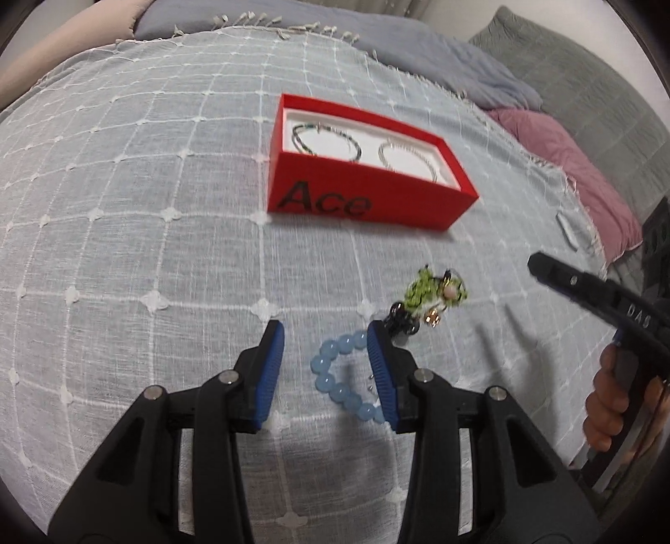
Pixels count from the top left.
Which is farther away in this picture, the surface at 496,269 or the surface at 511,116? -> the surface at 511,116
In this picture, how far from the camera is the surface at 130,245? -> approx. 0.147 m
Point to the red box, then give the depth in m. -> 390,193, 0.188 m
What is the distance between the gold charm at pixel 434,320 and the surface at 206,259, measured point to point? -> approx. 0.175 m
